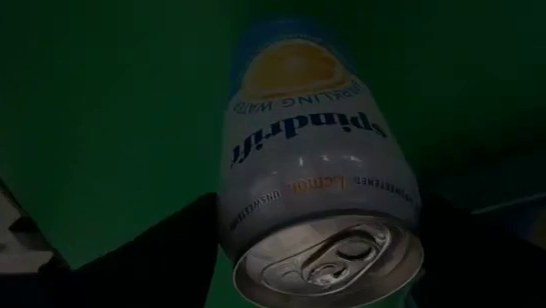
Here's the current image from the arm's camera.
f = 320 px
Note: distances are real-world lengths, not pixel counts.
the spot at column 342, row 165 to the spot at column 371, row 180 dist: 0.8 centimetres.
point-to-point distance the spot at column 473, row 38–the spot at column 342, row 102: 11.9 centimetres.
the spot at column 285, row 46 camera range: 12.2 centimetres.
